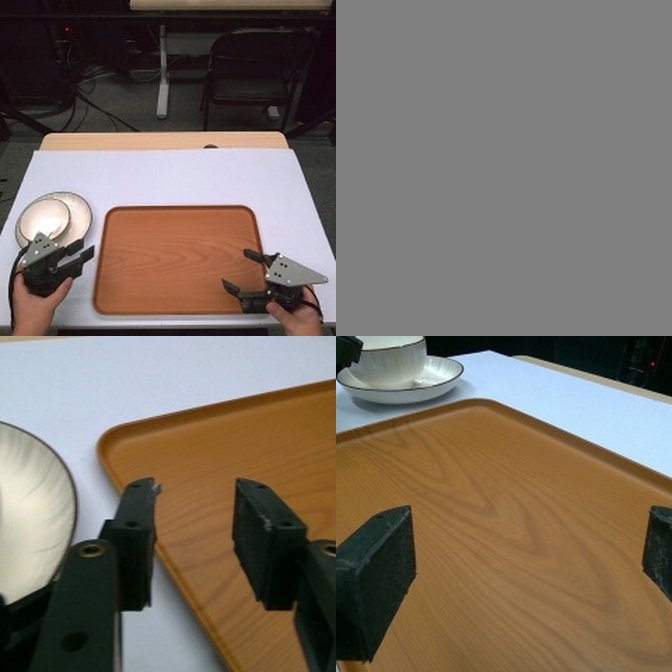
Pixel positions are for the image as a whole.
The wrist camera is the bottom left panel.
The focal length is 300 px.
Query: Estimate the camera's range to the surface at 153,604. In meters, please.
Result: 0.166 meters
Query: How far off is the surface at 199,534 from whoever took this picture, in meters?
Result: 0.198 meters
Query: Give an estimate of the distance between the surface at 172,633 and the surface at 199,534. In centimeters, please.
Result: 6.6 centimeters
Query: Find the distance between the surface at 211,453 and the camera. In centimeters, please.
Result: 25.5 centimeters
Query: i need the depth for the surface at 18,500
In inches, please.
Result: 7.7 inches
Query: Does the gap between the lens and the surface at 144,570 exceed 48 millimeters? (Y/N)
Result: Y
